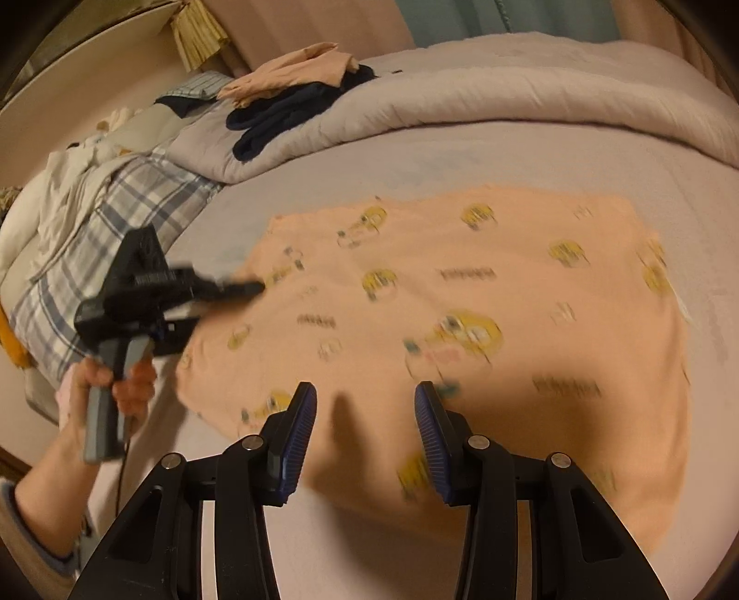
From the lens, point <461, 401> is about 4.8 inches away.
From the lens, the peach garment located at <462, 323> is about 5.7 inches away.
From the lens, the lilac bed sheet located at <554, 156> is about 8.4 inches away.
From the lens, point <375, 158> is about 13.8 inches away.
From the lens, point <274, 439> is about 3.1 inches away.
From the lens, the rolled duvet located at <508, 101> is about 10.0 inches away.
